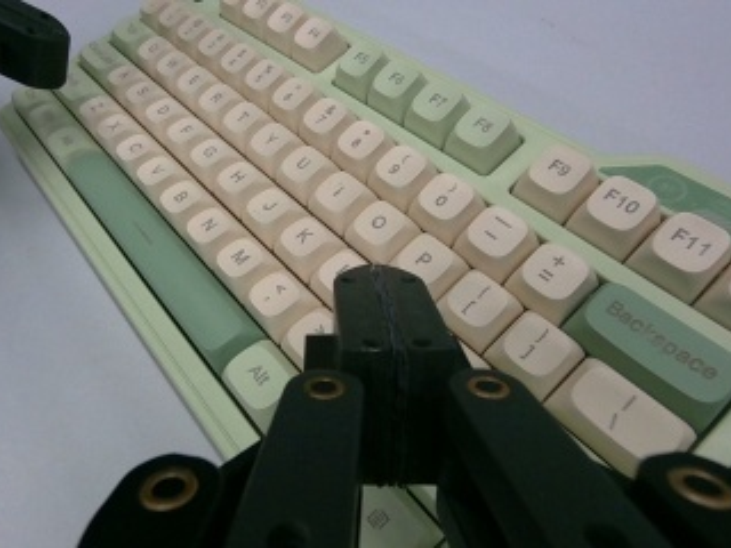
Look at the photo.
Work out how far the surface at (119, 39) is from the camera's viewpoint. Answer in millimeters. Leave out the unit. 231
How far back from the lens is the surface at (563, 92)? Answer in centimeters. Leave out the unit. 21.7
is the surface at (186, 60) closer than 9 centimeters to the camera nope
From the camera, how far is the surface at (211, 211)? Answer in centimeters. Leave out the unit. 16.6
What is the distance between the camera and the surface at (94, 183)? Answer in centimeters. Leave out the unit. 18.2
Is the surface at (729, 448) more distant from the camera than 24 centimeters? nope
